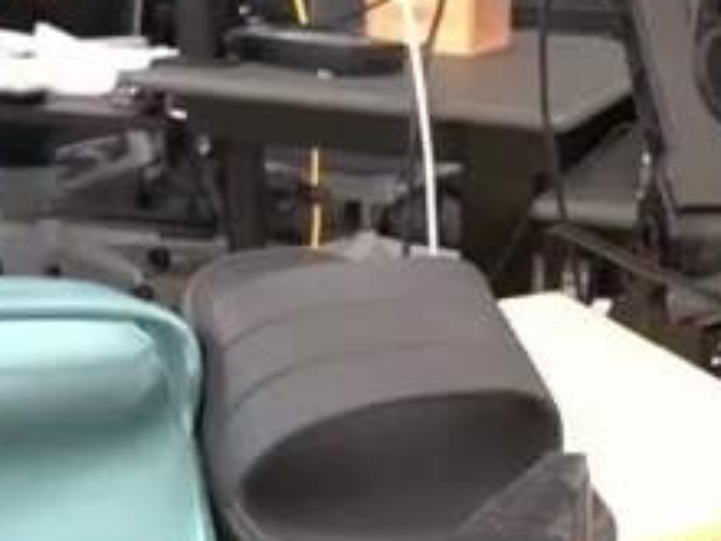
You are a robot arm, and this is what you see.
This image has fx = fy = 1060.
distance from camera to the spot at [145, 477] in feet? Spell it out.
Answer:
One foot.
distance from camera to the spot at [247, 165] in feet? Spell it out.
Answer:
Four feet.
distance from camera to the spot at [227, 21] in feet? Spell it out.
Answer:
Four feet.
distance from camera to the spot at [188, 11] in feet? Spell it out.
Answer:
Four feet.
